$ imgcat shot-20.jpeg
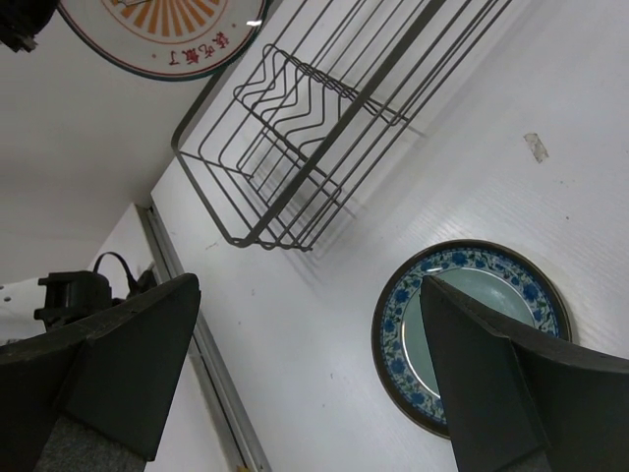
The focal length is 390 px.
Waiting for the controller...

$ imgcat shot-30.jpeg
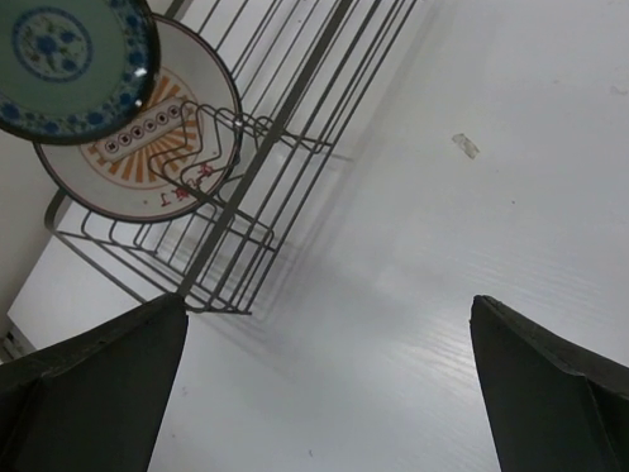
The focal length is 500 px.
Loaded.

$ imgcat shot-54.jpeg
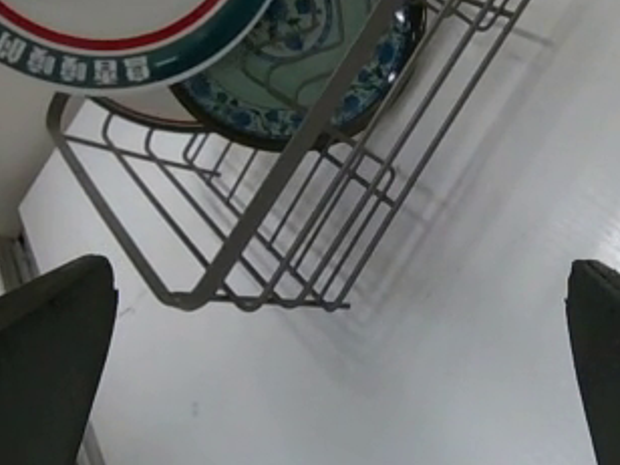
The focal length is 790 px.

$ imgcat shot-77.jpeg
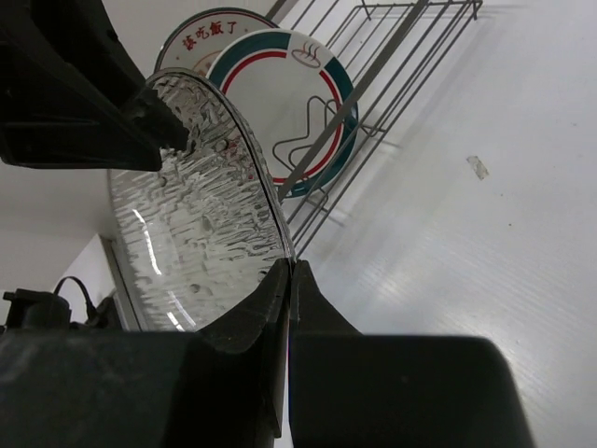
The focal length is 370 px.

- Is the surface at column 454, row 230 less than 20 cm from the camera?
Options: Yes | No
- No
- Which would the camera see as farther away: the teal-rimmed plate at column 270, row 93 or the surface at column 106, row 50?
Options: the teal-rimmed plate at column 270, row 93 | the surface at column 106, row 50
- the teal-rimmed plate at column 270, row 93
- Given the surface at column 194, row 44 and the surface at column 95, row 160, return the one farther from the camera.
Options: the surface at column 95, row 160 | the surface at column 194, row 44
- the surface at column 194, row 44
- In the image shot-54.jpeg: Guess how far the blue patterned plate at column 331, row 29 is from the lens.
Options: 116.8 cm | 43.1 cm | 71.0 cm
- 43.1 cm
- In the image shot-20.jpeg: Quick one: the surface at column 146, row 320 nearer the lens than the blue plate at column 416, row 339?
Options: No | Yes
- Yes
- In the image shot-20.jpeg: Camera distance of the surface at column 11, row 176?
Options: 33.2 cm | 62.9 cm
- 62.9 cm
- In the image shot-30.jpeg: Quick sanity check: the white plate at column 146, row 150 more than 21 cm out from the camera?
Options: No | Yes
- Yes
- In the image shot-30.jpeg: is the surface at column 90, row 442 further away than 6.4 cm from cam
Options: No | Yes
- Yes
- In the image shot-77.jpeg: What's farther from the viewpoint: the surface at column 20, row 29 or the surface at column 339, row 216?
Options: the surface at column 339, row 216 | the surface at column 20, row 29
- the surface at column 339, row 216
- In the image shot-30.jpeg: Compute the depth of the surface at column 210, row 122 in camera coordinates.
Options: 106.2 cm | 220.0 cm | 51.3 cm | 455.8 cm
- 51.3 cm
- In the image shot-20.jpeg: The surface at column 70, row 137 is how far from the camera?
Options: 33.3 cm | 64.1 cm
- 64.1 cm
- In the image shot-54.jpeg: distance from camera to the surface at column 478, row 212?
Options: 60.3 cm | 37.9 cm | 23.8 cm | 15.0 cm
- 37.9 cm
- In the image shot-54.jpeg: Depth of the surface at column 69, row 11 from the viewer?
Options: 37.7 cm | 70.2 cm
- 37.7 cm
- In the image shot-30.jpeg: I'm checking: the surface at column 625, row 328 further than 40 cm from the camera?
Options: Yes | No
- No
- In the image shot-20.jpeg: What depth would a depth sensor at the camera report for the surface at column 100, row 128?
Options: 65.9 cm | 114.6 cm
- 65.9 cm
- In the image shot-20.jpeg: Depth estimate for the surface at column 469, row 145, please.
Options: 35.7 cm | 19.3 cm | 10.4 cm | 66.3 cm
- 35.7 cm
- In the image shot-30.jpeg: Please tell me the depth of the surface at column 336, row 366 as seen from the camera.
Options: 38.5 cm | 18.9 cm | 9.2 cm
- 38.5 cm
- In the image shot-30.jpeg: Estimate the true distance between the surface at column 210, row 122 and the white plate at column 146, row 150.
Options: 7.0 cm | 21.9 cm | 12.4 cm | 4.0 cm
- 7.0 cm
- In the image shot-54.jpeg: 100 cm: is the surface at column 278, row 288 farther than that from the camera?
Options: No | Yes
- No
